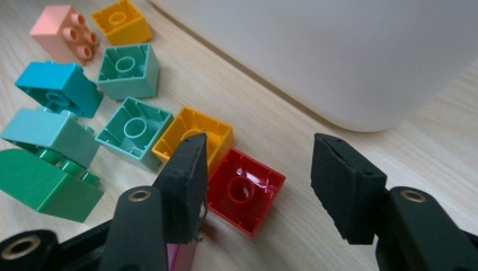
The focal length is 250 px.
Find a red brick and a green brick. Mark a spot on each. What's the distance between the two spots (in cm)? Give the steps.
Red brick: at (245, 189), depth ≈ 12.0 cm
Green brick: at (45, 183), depth ≈ 11.2 cm
Difference in the image plane ≈ 9.2 cm
Depth difference = 12.0 − 11.2 = 0.8 cm
Total distance = √(difference in the image plane² + depth difference²) = √(9.2² + 0.8²) = 9.2 cm
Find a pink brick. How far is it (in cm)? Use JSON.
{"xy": [62, 34], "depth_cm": 17.0}
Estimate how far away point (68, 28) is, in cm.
17.1
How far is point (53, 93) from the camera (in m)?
0.15
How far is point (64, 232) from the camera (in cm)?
13.2
